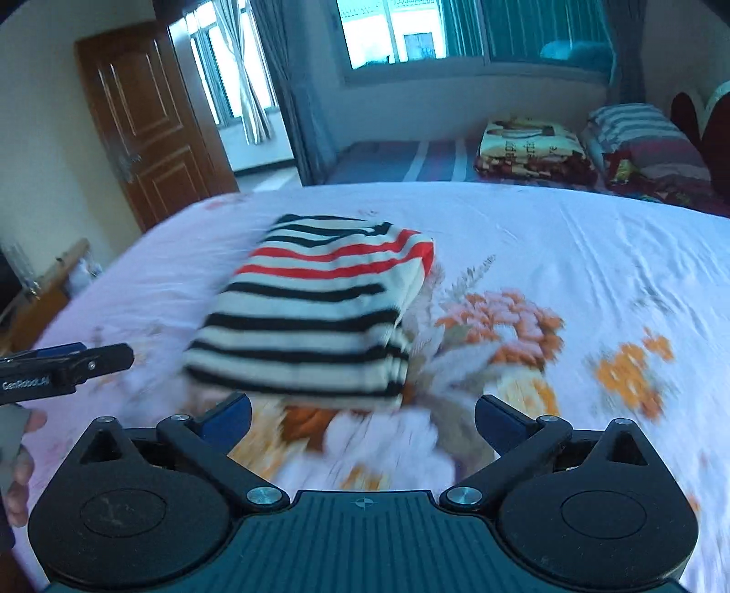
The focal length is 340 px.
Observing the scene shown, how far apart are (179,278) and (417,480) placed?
17.77 inches

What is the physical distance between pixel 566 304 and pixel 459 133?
5.600 ft

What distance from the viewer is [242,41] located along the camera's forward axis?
257.3cm

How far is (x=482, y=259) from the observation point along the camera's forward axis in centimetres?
37.2

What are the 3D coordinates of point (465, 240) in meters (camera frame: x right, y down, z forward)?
(0.127, -0.093, 0.406)

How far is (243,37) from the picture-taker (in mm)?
2554

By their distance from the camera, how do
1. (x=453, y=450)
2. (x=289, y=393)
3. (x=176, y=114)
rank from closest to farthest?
(x=453, y=450) < (x=289, y=393) < (x=176, y=114)

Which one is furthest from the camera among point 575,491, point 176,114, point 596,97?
point 176,114

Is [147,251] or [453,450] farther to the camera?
[147,251]

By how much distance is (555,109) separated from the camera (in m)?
1.37

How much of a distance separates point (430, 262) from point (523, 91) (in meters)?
1.74

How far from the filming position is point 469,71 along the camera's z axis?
141.7 cm

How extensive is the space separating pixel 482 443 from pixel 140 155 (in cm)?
227.5

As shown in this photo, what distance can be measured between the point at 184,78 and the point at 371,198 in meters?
2.25

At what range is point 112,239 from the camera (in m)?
1.60

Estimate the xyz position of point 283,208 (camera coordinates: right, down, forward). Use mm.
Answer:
(-150, -197, 596)

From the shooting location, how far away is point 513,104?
56.77 inches

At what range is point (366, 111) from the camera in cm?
169.6

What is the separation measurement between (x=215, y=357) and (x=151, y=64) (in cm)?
238.4

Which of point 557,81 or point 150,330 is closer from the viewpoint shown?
point 150,330

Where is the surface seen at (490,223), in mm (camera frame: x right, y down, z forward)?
(172, -124, 428)

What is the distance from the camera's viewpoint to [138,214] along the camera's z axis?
1.69 m

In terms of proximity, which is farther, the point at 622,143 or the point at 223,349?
the point at 622,143
